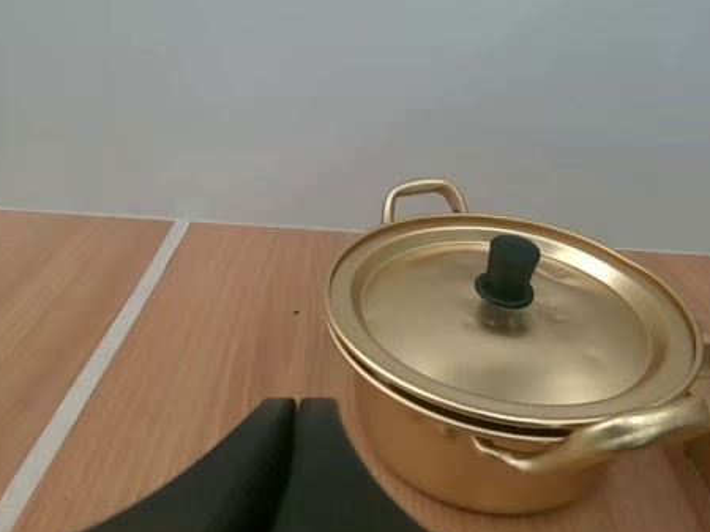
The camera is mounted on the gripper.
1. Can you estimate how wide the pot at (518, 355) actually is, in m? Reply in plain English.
Edge to edge, the pot at (518, 355) spans 0.158 m.
